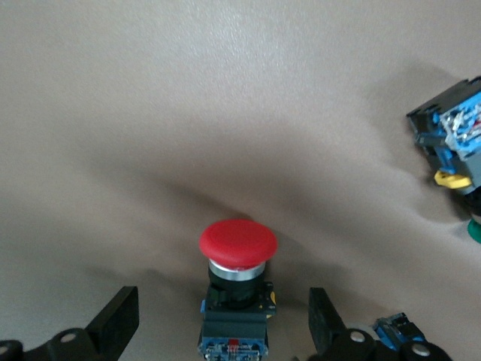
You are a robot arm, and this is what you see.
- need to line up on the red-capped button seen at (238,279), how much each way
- 0.3 inches to the right, 0.7 inches up
